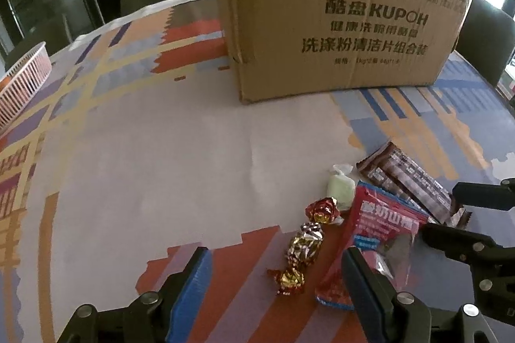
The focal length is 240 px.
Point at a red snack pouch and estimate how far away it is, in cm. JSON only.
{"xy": [383, 226], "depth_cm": 13.3}
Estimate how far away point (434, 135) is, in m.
0.192
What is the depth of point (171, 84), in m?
0.226
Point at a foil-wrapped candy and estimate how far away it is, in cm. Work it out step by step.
Location: (304, 245)
Endpoints: (279, 294), (325, 198)
Apparent size = √((325 - 279)² + (294 - 198)²) = 106 px
Real size ≈ 6.1 cm
Distance from the camera = focal length · real size / apparent size = 240 · 6.1 / 106 = 13.8 cm
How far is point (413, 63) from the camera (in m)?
0.190
